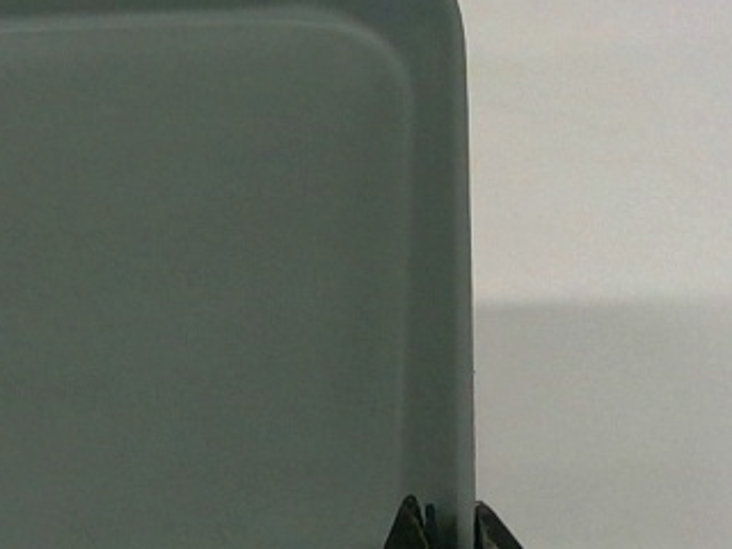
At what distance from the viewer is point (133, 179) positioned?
0.484ft

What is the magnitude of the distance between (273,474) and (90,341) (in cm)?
3.4

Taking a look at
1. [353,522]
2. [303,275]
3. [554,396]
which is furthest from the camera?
[554,396]

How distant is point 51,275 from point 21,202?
0.017 metres

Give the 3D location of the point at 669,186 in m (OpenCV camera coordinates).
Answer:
(0.106, -0.031, 0.325)

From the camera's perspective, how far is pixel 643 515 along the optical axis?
0.231m

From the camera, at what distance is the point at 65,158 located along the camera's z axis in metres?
0.151

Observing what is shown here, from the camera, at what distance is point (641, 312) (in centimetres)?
28.3

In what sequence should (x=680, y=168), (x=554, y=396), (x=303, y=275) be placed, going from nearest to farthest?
(x=303, y=275) → (x=554, y=396) → (x=680, y=168)

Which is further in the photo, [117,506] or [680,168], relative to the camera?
[680,168]

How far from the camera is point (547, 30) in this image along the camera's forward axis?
412mm

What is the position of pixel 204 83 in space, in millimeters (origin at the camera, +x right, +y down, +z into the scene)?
(-28, -33, 159)

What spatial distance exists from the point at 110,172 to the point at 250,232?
0.090 ft

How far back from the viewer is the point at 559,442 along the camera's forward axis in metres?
0.250

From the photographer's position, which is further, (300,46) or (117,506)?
(300,46)

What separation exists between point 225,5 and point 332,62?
0.077 feet

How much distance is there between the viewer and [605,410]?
0.841 ft

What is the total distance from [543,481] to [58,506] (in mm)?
157

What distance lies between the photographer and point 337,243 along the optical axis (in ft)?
0.451

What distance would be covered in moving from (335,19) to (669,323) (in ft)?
0.531

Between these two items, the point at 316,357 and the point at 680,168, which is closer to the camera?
the point at 316,357

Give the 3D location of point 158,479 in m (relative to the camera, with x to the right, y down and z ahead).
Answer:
(-0.026, 0.026, 0.114)

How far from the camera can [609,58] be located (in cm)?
39.1
